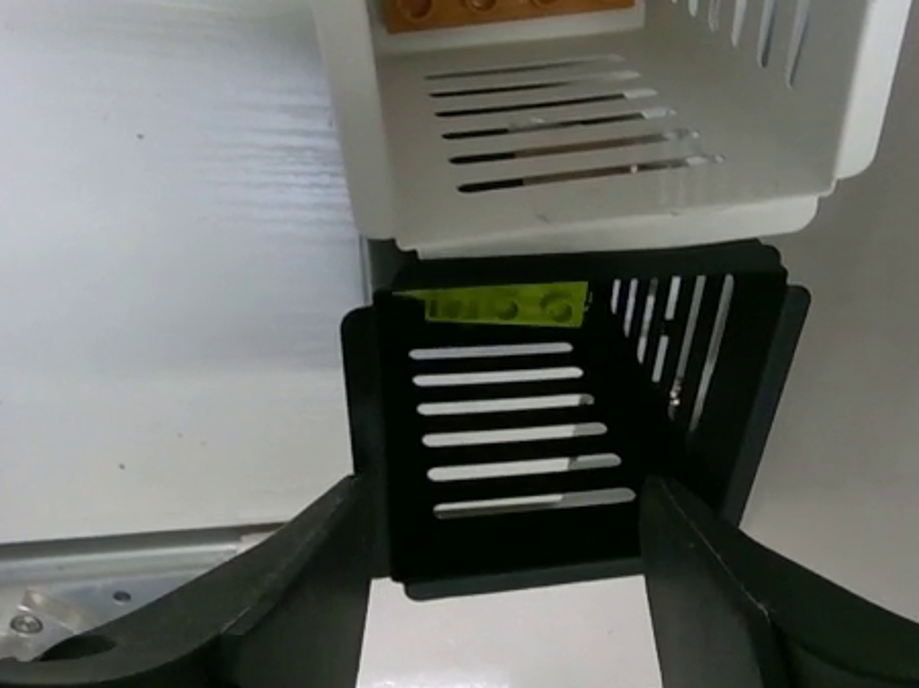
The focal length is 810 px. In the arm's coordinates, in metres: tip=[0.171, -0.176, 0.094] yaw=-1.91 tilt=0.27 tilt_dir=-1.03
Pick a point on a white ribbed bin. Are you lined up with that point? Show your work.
White ribbed bin: at (699, 115)
Spot straight below the gripper: (439, 217)
Gap right in the image: about 0.050 m
Gap up in the image: about 0.051 m
Image right, in the arm's axes = (cos(yaw), sin(yaw)) = (cos(-1.91), sin(-1.91)) = (-0.333, -0.943)
Image up, in the arm's axes = (-sin(yaw), cos(yaw)) = (0.943, -0.333)
Move = gap right * image right + gap up * image up = 0.050 * (-0.333, -0.943) + 0.051 * (0.943, -0.333) = (0.031, -0.064) m
New position = tip + move = (0.171, -0.176) + (0.031, -0.064) = (0.202, -0.240) m
Length of the move = sqrt(0.031^2 + (-0.064)^2) = 0.071 m
Lined up (within 0.02 m)? 0.071 >= 0.02, so no
